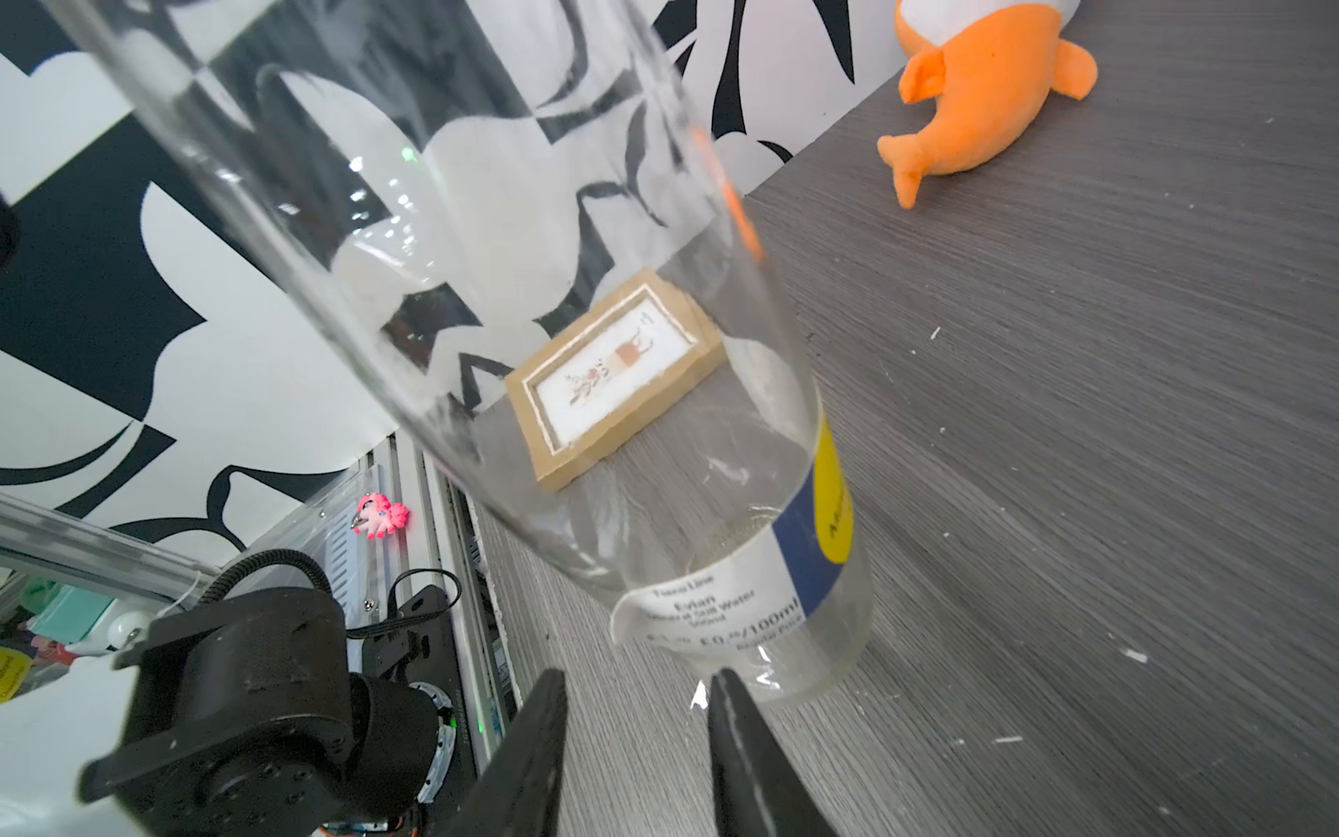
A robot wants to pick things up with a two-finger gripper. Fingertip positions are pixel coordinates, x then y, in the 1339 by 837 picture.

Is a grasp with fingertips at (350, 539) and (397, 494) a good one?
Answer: Yes

